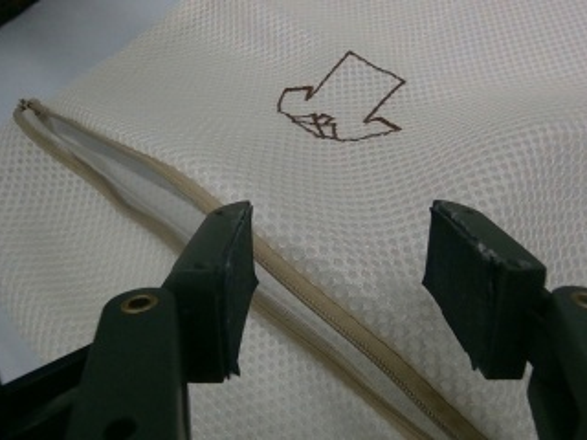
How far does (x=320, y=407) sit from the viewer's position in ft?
0.44

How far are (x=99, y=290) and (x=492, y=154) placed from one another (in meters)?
0.17

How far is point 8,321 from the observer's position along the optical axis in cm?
18.5

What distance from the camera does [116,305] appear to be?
71mm

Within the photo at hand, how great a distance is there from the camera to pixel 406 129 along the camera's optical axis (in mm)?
179

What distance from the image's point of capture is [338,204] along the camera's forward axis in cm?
14.9

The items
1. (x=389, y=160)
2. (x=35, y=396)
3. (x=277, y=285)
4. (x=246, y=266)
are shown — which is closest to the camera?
(x=35, y=396)

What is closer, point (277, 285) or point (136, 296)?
point (136, 296)

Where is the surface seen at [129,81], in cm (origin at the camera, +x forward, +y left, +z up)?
(22.7, 9.1, 7.7)

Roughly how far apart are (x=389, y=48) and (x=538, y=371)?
0.19 meters

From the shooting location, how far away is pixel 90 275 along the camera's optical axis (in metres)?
0.18

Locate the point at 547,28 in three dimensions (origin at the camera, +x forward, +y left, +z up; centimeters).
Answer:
(19.9, -13.3, 10.0)

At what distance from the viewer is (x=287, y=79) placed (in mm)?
213

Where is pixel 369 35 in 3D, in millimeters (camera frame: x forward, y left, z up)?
(219, -43, 103)

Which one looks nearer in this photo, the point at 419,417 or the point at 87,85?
the point at 419,417

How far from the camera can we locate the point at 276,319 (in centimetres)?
13.4

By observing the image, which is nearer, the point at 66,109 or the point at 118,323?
the point at 118,323

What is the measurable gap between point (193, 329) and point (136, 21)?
262mm

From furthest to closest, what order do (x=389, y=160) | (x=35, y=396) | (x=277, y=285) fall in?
(x=389, y=160)
(x=277, y=285)
(x=35, y=396)

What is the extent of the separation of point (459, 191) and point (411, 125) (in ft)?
0.18

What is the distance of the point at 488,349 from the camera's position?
3.01 inches

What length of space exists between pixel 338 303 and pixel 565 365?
5.9cm
